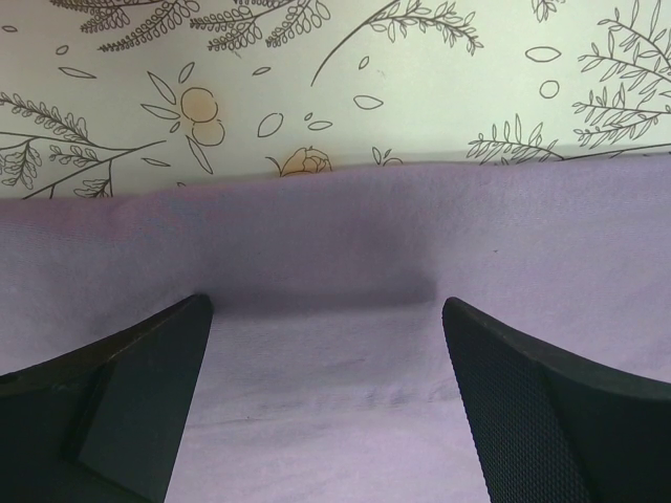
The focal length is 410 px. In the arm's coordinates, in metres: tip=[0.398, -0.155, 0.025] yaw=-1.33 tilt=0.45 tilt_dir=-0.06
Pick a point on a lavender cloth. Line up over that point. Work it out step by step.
Lavender cloth: at (327, 398)
Where the gripper would land: (321, 297)
Offset right in the picture ≈ 0.002 m
Offset up in the picture ≈ -0.053 m
Picture right, in the arm's axes = (cos(yaw), sin(yaw)) = (cos(-1.33), sin(-1.33)) = (0.238, -0.971)
Picture up, in the arm's axes = (-sin(yaw), cos(yaw)) = (0.971, 0.238)
Move = offset right · picture right + offset up · picture up = 0.002 · (0.238, -0.971) + (-0.053) · (0.971, 0.238) = (-0.051, -0.015) m
Target = tip + move = (0.398, -0.155) + (-0.051, -0.015) = (0.347, -0.170) m
Length of the move = √((-0.051)² + (-0.015)²) = 0.053 m
Lined up to begin with (within 0.02 m)? 0.053 ≥ 0.02, so no
